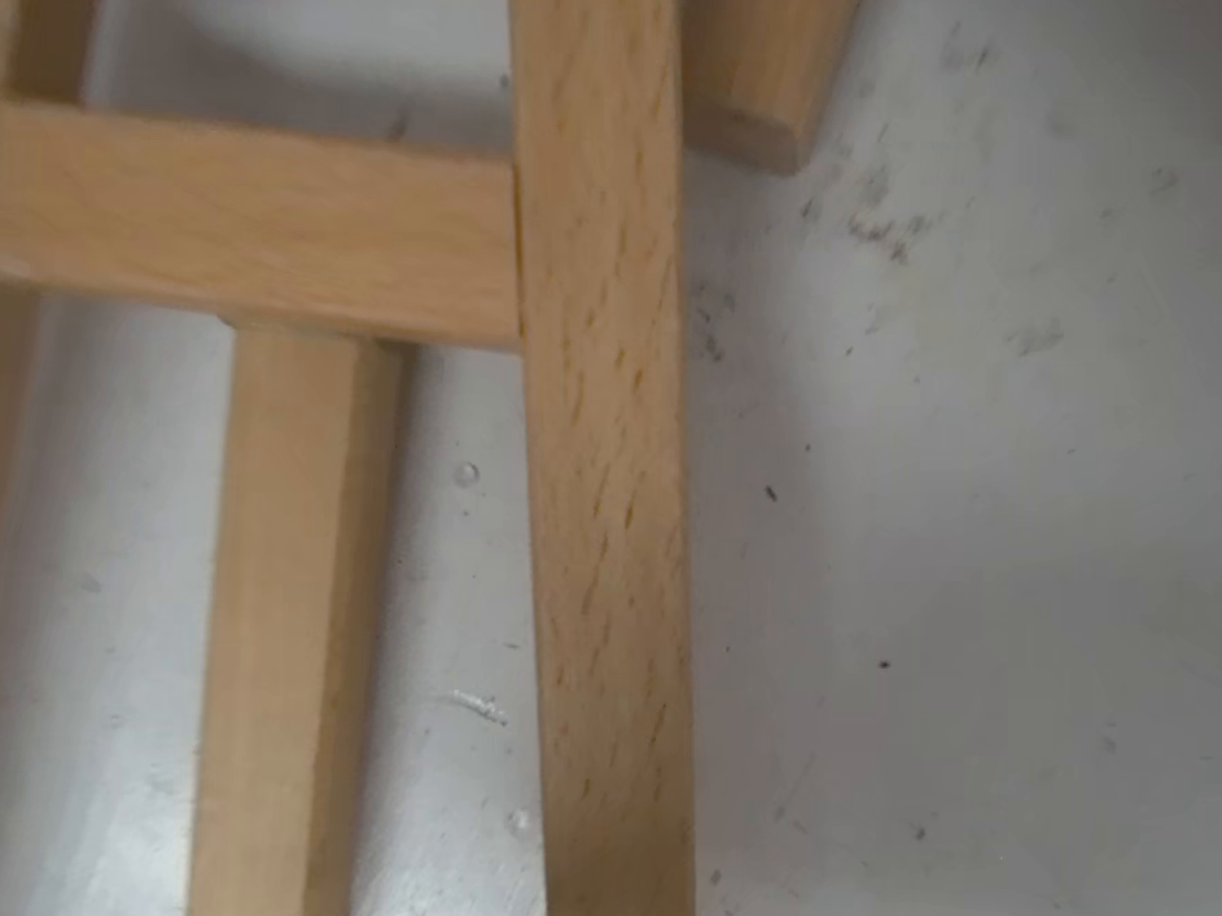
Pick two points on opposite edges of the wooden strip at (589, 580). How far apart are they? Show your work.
Actual span: about 1.8 cm
Edge pixels: (533, 582), (687, 577)
Span in pixels = sqrt((687 - 533)^2 + (582 - 577)^2) = 154 px
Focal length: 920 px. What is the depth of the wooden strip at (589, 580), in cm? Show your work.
Distance = focal length * actual span / span in pixels = 920 * 1.8 / 154 = 10.8 cm
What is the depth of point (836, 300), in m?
0.134
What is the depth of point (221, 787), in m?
0.129
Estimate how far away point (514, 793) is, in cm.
14.1
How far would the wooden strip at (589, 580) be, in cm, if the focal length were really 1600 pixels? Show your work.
Distance = focal length * actual span / span in pixels = 1600 * 1.8 / 154 = 18.7 cm
